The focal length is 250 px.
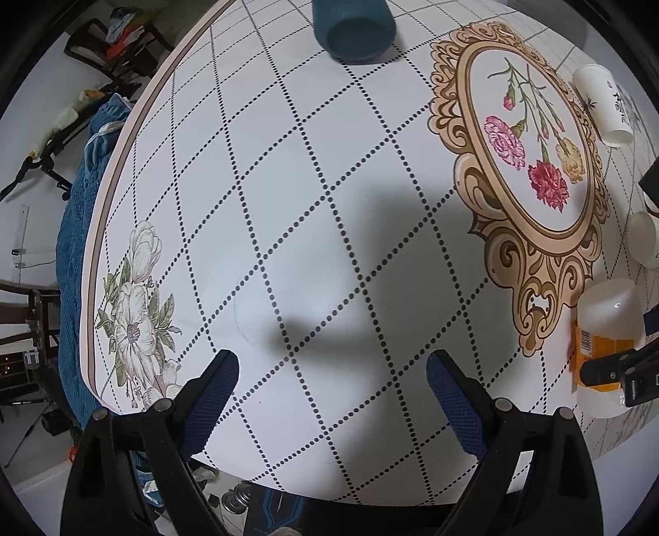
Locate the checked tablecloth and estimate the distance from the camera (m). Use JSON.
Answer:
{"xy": [288, 205], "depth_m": 0.182}

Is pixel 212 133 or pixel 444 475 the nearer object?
pixel 444 475

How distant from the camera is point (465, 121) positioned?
0.164 meters

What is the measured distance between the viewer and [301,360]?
177 mm

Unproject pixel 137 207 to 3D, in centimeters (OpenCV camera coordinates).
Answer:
(-20.6, -7.7, 20.3)

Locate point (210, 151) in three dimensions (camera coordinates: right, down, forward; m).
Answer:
(-0.111, -0.118, 0.192)

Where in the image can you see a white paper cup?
(603, 103)

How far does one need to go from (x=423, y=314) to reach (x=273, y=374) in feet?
0.392

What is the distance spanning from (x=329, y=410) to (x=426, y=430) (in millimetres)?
80

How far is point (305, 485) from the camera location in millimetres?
174

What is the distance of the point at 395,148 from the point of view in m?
0.173

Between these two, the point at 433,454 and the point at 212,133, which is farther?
the point at 212,133

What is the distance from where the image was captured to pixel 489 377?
16.0 cm

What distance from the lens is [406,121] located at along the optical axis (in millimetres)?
172

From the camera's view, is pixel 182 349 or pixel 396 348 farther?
pixel 182 349

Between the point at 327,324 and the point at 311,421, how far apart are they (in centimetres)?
8.0

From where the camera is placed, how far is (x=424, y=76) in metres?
0.169

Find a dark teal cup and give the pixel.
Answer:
(354, 29)

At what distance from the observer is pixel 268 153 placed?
185 mm

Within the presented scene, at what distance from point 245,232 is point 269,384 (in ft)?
0.391
